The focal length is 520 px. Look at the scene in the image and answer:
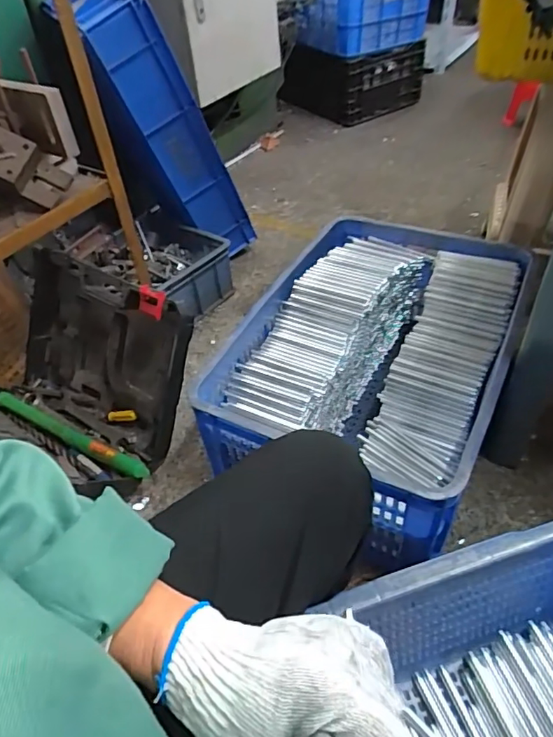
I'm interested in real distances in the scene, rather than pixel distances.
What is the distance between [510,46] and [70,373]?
3.335ft

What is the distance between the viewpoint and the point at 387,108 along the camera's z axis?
2034 millimetres

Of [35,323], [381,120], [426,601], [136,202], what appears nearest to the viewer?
[426,601]

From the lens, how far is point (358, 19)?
5.796ft

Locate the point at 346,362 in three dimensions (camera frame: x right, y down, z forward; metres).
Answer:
(0.123, -0.010, 0.927)

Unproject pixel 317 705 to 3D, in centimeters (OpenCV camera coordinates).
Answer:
(2.0, 16.1, 25.0)

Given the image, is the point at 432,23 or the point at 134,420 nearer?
the point at 134,420

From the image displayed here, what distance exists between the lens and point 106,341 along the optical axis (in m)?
1.002

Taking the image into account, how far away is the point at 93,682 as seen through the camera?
22.8 centimetres

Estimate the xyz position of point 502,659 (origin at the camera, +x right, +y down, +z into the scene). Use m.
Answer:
(0.216, 0.278, 0.500)

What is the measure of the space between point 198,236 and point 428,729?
3.600ft

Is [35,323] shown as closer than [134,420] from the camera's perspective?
No

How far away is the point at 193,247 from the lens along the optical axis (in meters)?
1.311

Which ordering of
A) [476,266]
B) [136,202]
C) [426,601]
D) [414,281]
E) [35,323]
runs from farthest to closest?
[136,202] → [35,323] → [414,281] → [476,266] → [426,601]

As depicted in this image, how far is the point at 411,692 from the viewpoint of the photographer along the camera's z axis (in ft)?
1.625

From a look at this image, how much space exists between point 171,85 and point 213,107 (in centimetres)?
50.5

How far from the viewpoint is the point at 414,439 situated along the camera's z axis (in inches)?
33.94

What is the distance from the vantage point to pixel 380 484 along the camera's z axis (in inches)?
26.36

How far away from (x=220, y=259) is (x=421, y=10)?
1290 mm

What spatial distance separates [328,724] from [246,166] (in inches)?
71.54

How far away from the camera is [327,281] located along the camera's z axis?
3.254 ft

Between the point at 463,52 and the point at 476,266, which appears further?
the point at 463,52

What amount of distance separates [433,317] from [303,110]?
1.391m
